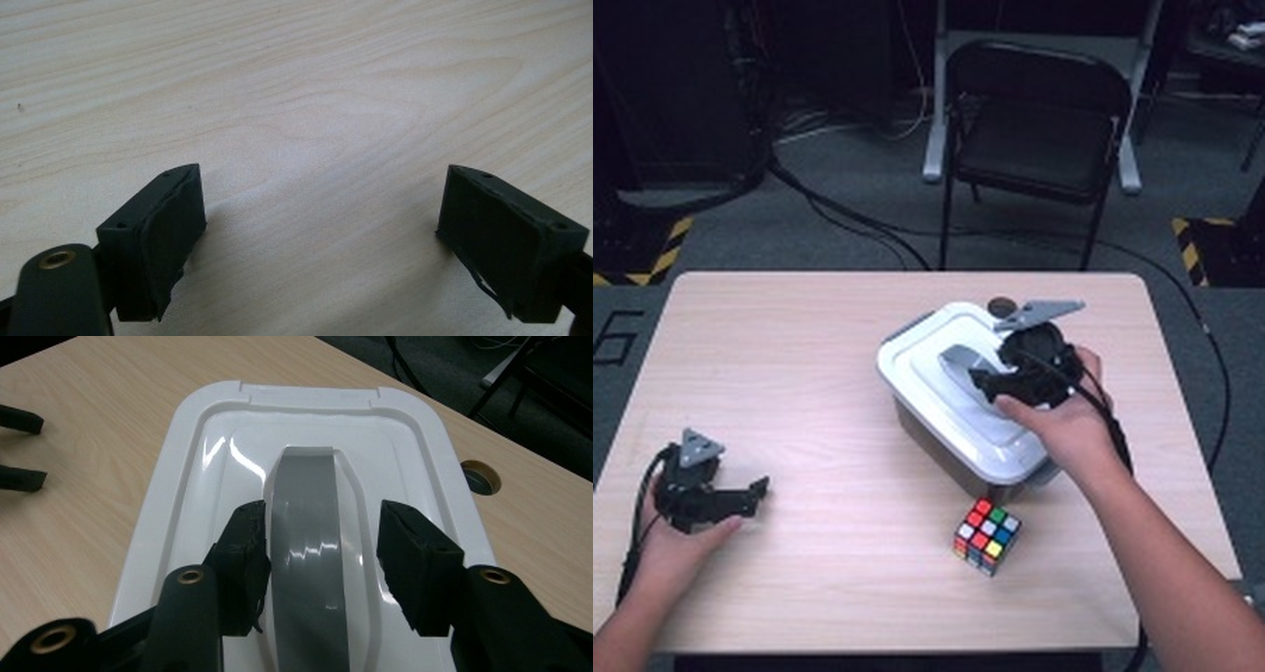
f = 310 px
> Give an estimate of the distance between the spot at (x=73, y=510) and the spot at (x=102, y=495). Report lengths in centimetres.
2.8 cm
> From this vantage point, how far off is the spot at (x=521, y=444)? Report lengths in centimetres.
127.2 cm
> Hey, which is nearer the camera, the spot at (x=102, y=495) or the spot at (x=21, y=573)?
the spot at (x=21, y=573)
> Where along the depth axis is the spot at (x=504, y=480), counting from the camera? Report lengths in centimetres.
34.3 cm
